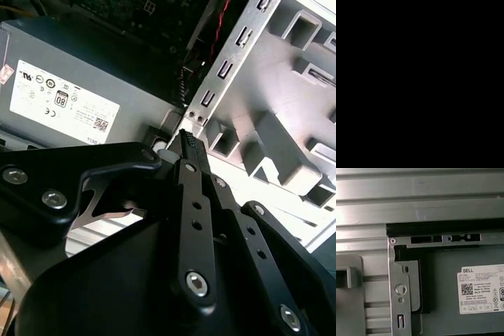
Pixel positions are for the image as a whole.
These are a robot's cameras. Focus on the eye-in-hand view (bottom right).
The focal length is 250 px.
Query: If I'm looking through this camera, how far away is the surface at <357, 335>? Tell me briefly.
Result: Measured from the camera, the surface at <357, 335> is 14.3 inches away.
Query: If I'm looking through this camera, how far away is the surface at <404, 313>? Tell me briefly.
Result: Measured from the camera, the surface at <404, 313> is 8.2 inches away.
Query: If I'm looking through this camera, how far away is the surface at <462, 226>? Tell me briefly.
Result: Measured from the camera, the surface at <462, 226> is 8.6 inches away.
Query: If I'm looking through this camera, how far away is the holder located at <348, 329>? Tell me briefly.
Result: Measured from the camera, the holder located at <348, 329> is 14.2 inches away.
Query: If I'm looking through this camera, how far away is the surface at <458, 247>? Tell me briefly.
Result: Measured from the camera, the surface at <458, 247> is 8.9 inches away.
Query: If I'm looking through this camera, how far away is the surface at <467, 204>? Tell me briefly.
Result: Measured from the camera, the surface at <467, 204> is 15.6 inches away.
